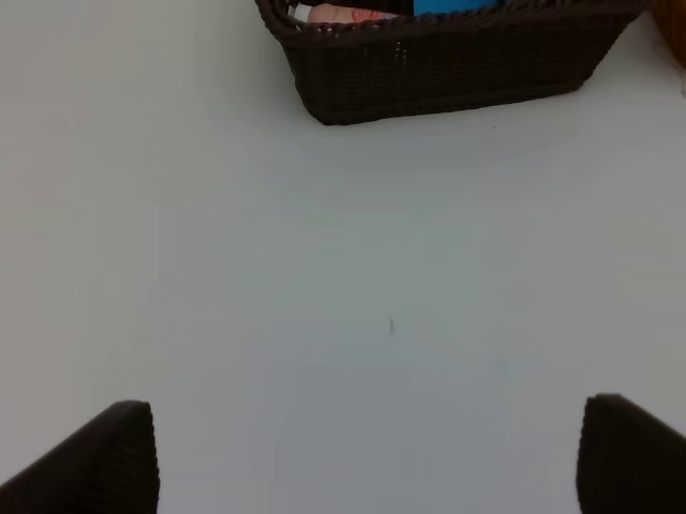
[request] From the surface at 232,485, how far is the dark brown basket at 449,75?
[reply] About 248mm.
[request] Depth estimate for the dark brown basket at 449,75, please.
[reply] About 374mm.
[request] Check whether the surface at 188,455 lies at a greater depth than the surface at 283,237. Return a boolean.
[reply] False
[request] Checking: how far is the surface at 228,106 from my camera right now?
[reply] About 429mm.
